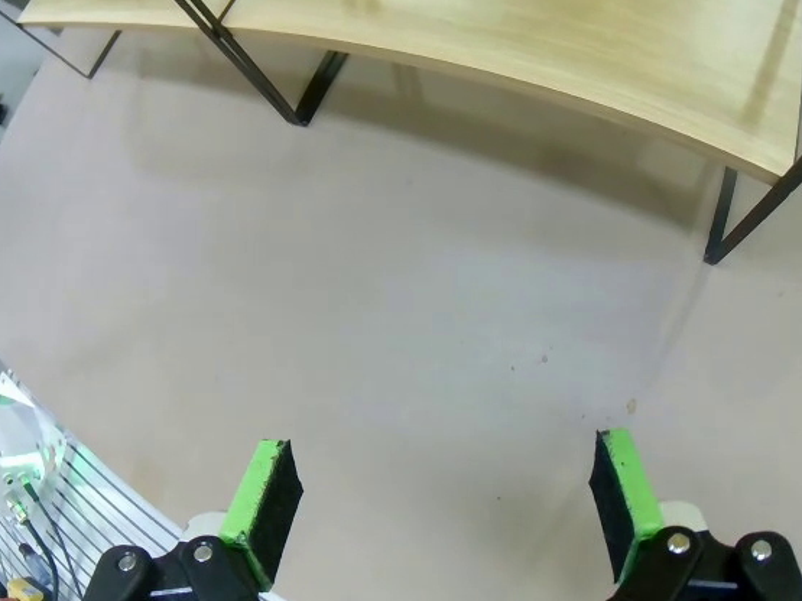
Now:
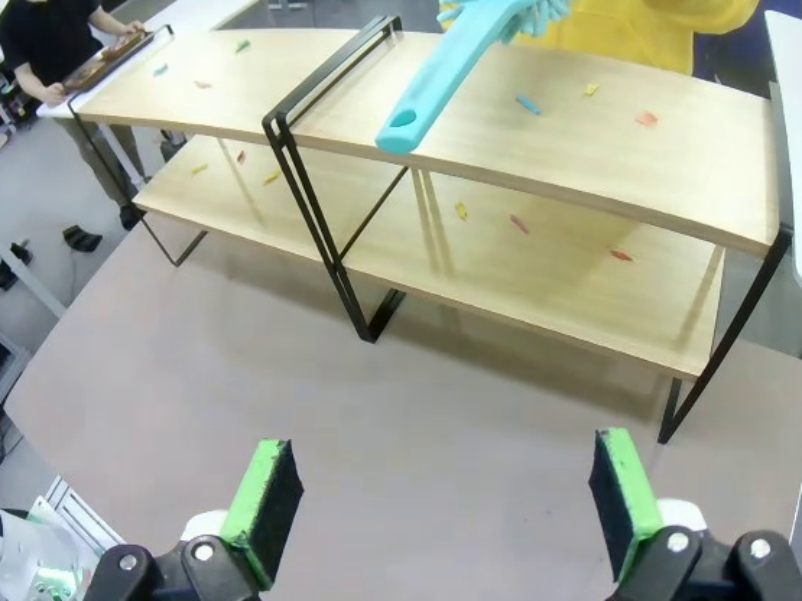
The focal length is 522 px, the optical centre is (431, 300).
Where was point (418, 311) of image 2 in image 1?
[364, 76]
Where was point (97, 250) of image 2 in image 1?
hidden
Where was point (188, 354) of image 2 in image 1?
[99, 180]
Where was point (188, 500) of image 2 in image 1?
[109, 361]
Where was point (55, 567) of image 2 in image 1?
[19, 452]
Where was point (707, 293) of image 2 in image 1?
[785, 47]
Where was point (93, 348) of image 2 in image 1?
[13, 198]
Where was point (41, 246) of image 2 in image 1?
[12, 96]
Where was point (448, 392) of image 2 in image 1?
[406, 184]
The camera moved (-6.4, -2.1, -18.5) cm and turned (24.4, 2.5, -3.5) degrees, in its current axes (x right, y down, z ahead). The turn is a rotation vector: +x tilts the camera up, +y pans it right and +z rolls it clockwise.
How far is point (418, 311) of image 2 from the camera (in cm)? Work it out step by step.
Same point in image 1: (364, 76)
Lens distortion: too large to triangulate
Depth: about 71.5 cm
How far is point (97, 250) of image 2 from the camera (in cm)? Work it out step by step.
Same point in image 1: hidden, so can't triangulate
Depth: about 218.0 cm
